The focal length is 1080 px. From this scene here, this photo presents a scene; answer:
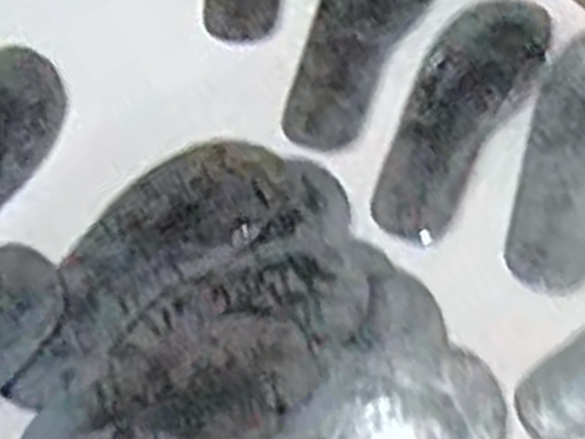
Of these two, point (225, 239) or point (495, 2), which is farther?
point (495, 2)

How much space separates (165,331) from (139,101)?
0.639 feet

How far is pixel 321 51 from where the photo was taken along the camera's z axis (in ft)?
2.830

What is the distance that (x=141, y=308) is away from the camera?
0.734 metres

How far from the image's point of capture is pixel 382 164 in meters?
0.810

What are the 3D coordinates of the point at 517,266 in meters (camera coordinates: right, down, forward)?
(0.160, 0.033, 0.770)

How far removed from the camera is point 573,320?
2.469 ft

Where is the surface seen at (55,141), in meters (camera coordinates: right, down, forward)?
(-0.176, -0.058, 0.804)

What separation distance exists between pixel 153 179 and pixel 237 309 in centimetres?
12.3

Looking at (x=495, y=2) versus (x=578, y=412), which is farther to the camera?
(x=495, y=2)

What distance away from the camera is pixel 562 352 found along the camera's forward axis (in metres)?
0.740

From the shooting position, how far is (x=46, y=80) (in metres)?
0.824

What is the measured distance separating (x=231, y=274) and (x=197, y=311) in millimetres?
37

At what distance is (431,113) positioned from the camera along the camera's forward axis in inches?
32.58

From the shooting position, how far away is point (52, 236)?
2.511ft

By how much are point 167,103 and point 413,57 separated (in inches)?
7.81

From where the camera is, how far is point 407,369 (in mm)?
712

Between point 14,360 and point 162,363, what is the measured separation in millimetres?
97

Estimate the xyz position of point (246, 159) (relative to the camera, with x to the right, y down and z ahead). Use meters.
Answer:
(-0.034, -0.045, 0.807)

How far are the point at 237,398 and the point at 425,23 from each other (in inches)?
13.91
